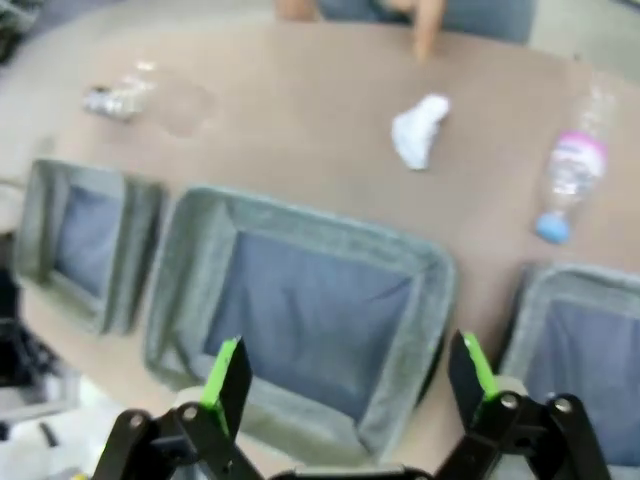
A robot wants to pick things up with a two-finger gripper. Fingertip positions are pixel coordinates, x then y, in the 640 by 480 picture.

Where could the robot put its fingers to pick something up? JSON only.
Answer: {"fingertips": [[388, 123], [441, 144]]}

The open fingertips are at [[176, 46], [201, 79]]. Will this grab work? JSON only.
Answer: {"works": false, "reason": "misses"}

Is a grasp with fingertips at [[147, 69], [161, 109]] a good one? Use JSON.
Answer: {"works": true}

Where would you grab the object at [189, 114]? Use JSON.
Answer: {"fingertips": [[145, 116], [161, 63]]}

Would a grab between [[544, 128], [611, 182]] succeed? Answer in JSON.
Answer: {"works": true}

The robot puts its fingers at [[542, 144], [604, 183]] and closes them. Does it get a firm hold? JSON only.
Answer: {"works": true}

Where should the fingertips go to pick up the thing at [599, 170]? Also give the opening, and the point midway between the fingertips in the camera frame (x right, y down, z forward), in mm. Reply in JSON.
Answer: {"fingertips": [[545, 141], [603, 183]], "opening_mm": 73, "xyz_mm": [248, -85, 286]}

